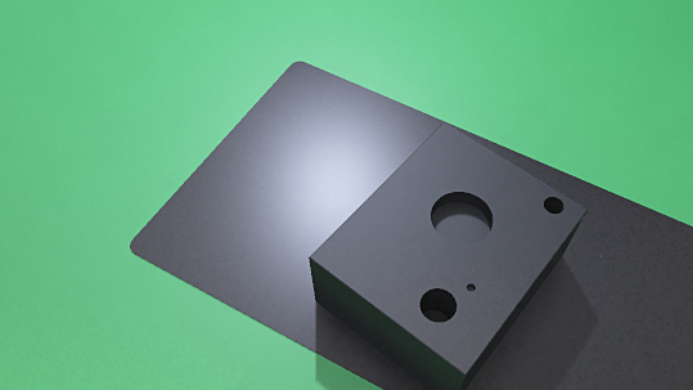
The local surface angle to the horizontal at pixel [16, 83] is 0°.
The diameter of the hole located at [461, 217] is 3.7 cm.
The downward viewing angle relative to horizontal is 55°.
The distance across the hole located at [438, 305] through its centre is 2.0 cm.
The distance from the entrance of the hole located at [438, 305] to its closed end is 2.9 cm.
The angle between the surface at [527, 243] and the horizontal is 0°.
